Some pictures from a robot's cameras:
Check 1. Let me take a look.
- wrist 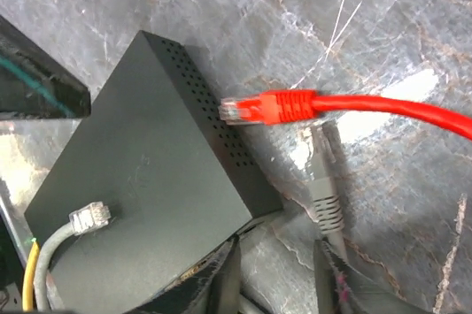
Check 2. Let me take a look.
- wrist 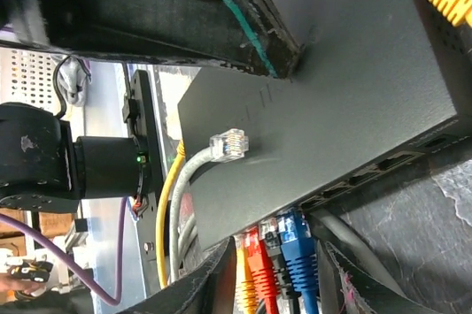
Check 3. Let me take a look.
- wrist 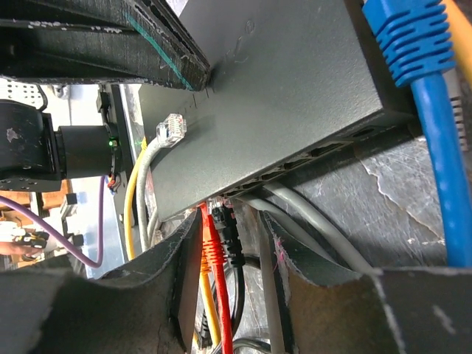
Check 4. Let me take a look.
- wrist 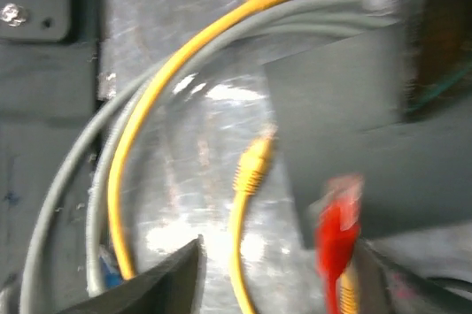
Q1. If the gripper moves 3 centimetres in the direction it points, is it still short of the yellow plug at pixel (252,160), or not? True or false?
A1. True.

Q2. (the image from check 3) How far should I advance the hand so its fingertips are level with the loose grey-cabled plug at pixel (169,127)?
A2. 4 centimetres in the pointing direction.

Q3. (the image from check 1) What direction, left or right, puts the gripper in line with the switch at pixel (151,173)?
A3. Should be left.

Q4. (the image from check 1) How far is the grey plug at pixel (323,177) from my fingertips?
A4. Something like 4 centimetres.

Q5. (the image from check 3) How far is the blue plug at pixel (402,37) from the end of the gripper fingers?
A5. 11 centimetres, roughly.

